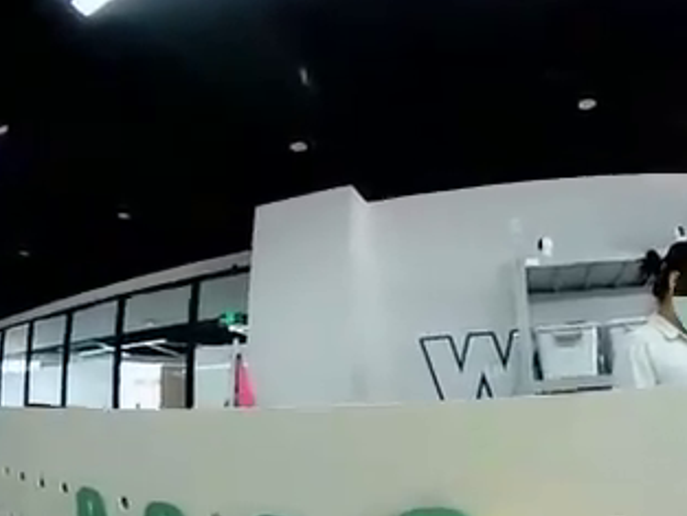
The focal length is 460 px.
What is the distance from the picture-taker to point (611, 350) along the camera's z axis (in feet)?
5.853

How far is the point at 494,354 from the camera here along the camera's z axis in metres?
2.470

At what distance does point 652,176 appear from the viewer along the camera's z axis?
241.9 centimetres

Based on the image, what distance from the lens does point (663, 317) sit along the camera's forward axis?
1116 mm

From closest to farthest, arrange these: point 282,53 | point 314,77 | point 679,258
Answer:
point 679,258
point 282,53
point 314,77

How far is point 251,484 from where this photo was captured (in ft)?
0.453

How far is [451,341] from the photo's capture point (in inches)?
102.20

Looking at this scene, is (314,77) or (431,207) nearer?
(314,77)

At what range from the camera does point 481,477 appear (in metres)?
0.112

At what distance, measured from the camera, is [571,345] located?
1.816m

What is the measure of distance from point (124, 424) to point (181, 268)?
13.996 feet

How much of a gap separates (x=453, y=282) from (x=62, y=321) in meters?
4.606

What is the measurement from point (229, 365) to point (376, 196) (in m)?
1.794

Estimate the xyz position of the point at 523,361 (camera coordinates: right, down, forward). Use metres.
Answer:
(0.783, 0.441, 1.883)

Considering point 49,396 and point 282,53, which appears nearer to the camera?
point 282,53

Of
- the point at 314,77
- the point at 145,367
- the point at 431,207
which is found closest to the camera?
the point at 314,77

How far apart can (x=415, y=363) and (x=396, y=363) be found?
4.74 inches

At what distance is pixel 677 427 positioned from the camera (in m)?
0.095

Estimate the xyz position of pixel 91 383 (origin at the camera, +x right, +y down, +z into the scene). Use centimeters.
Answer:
(-276.6, 117.6, 434.8)

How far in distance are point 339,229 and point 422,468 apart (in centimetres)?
278.7

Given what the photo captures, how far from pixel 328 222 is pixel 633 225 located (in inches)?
73.76

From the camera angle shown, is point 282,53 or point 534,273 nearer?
point 534,273

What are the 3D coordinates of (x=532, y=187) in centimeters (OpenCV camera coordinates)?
(114.9, -47.0, 271.5)
